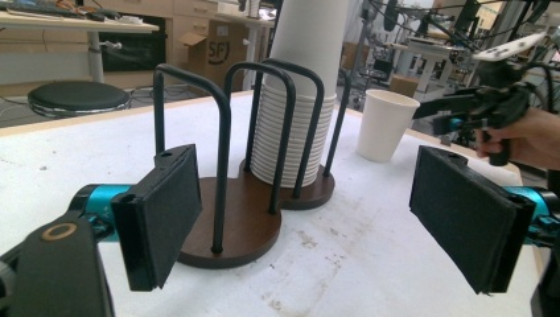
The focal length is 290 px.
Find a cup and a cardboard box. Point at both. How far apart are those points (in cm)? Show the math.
Cup: pixel (390, 108), depth ~ 38.0 cm
Cardboard box: pixel (217, 49), depth ~ 239.5 cm
Offset in the image plane ~ 107.1 cm
Depth offset = 239.5 - 38.0 = 201.5 cm
Distance = sqrt(offset in the image plane**2 + depth offset**2) = sqrt(107.1**2 + 201.5**2) = 228.2 cm
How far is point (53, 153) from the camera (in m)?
0.298
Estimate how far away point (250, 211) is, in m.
0.246
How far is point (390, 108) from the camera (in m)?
0.380
